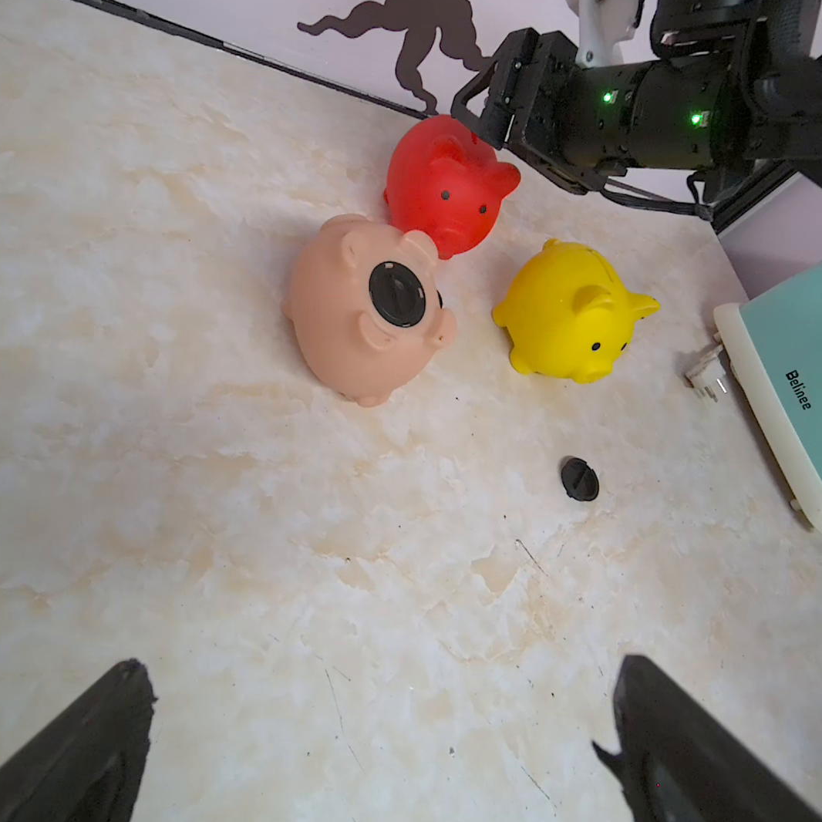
If image x increased to the left instead, would the x of the yellow piggy bank @ (x=569, y=311) minus the x of the peach-pink piggy bank @ (x=364, y=305) be positive or negative?
Negative.
In a Ken Burns effect going from the peach-pink piggy bank @ (x=364, y=305) to the yellow piggy bank @ (x=569, y=311), does the view drift right or left?
Right.
